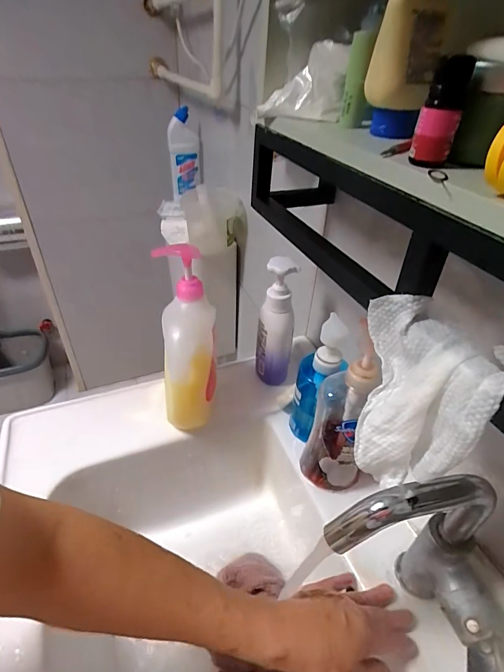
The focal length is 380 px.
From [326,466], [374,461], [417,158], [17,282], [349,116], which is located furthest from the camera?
[17,282]

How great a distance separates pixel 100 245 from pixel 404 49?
1347 millimetres

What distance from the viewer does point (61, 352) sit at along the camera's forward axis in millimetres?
1783

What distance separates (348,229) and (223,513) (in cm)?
47.3

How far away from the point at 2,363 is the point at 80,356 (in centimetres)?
36.4

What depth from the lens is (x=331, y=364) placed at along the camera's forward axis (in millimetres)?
478

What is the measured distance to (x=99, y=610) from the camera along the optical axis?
262mm

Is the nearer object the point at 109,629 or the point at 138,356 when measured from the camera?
the point at 109,629

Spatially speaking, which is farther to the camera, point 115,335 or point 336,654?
point 115,335

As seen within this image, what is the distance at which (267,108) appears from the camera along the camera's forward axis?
1.309 ft

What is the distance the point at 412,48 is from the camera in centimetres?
28.4

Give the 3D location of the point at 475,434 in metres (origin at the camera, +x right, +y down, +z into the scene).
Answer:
(0.134, 0.059, 0.225)

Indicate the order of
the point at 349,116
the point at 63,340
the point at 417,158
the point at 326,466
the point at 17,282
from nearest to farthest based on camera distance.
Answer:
the point at 417,158
the point at 349,116
the point at 326,466
the point at 17,282
the point at 63,340

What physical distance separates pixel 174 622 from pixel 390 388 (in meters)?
0.24

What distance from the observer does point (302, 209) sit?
53.1 centimetres

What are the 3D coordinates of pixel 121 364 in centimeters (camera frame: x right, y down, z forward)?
(-66.1, 14.4, 190.7)

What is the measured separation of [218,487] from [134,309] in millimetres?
1319

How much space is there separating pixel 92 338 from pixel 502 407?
5.995 ft

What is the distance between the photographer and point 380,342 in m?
0.30

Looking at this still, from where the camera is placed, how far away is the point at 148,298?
67.07 inches

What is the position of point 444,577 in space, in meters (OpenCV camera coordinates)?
(0.179, 0.225, 0.351)

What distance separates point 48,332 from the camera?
1718mm
